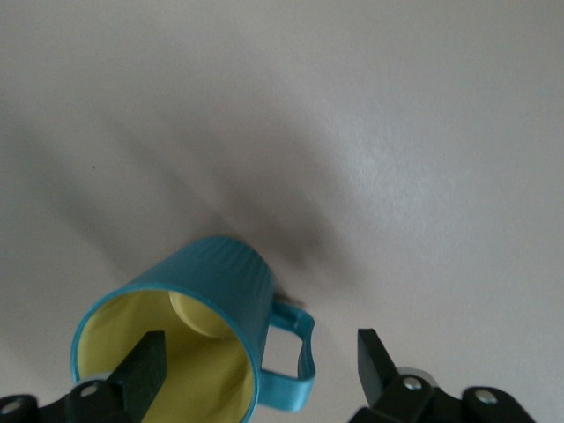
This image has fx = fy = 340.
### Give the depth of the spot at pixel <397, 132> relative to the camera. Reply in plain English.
The spot at pixel <397, 132> sits 20.5 centimeters from the camera.

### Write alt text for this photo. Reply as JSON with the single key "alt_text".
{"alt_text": "A blue mug with a yellow inside lies on its side on a plain pale surface, with black gripper fingers at the bottom of the view."}

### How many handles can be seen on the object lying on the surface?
There is one handle.

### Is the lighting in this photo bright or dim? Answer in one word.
Dim

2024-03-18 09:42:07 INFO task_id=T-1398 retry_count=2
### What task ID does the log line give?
Task ID T-1398

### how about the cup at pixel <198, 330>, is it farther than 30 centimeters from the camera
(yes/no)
no

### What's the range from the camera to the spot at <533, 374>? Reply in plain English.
The spot at <533, 374> sits 22.1 centimeters from the camera.

